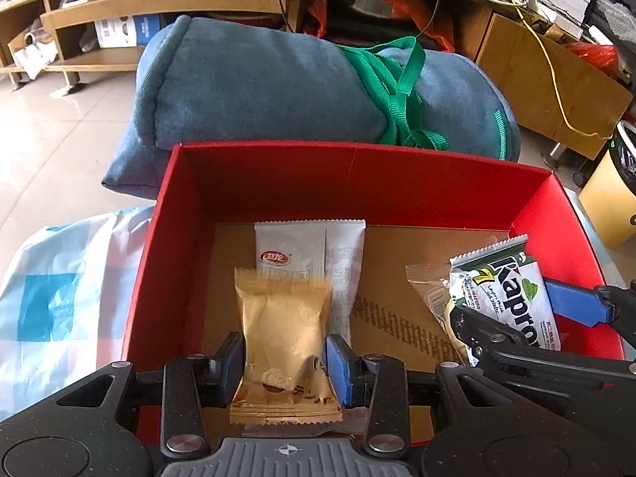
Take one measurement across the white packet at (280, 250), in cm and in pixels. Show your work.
Real span ≈ 4.2 cm
Endpoints: (256, 250), (324, 250)
Span in the image = 324 - 256 = 68 px
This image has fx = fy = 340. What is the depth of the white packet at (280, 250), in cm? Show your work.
Depth = focal length · real span / span in the image = 340 · 4.2 / 68 = 21.0 cm
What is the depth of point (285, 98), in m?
0.22
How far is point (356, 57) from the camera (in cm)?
28.0
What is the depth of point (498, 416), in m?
0.06
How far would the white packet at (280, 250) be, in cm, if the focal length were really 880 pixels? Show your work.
Depth = focal length · real span / span in the image = 880 · 4.2 / 68 = 54.4 cm
